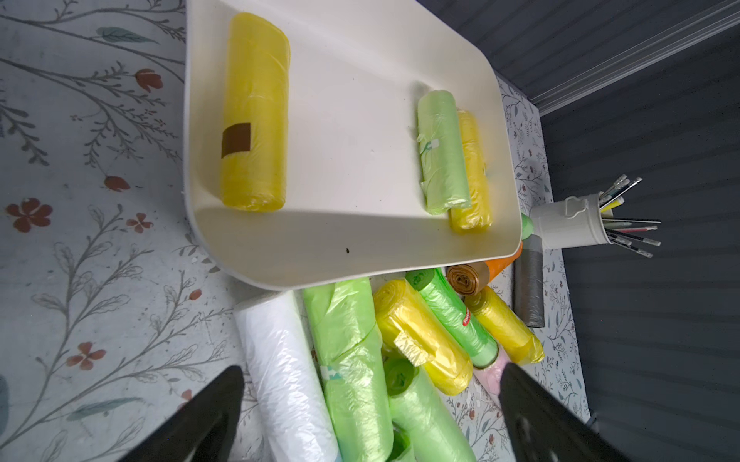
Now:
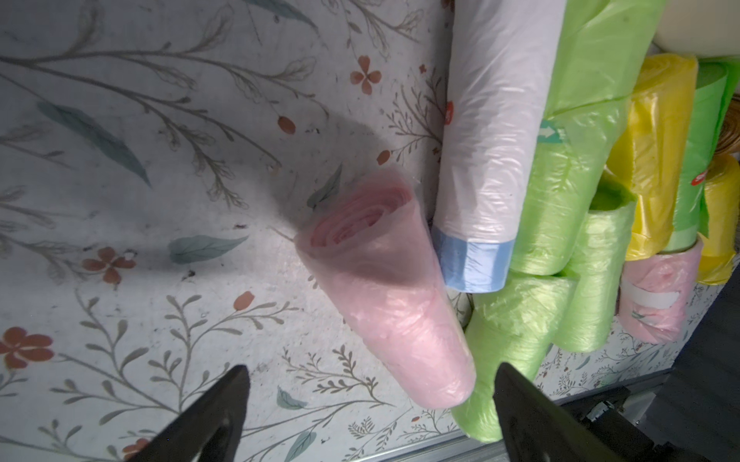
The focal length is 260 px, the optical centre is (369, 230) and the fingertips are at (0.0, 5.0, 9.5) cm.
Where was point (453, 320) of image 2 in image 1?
out of view
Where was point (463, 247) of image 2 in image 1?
out of view
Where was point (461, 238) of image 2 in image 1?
out of view
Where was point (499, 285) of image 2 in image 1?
out of view
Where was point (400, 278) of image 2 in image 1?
out of view
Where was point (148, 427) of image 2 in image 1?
out of view
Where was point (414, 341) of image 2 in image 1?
out of view
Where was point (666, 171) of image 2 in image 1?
[430, 341]
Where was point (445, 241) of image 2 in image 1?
out of view
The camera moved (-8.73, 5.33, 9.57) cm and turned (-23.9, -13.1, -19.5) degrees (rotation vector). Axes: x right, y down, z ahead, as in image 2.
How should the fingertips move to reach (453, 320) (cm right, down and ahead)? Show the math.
In image 1: out of view, so can't triangulate
Depth ≈ 14.0 cm
Right of the camera ≈ 4.6 cm
Down from the camera ≈ 4.5 cm
Offset = (right, down, depth) - fingertips = (4.6, 4.5, 14.0) - (0.0, 5.0, 9.5) = (4.6, -0.5, 4.5) cm
Would closing now pinch that exact spot? no
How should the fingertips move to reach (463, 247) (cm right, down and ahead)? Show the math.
In image 1: out of view, so can't triangulate
Depth ≈ 13.0 cm
Right of the camera = (x - centre x) · depth / focal length = (463 - 369) · 13.0 / 260 = 4.7 cm
Down from the camera = (y - centre y) · depth / focal length = (247 - 230) · 13.0 / 260 = 0.8 cm
Offset = (right, down, depth) - fingertips = (4.7, 0.8, 13.0) - (0.0, 5.0, 9.5) = (4.7, -4.2, 3.5) cm
Would closing now pinch that exact spot? no
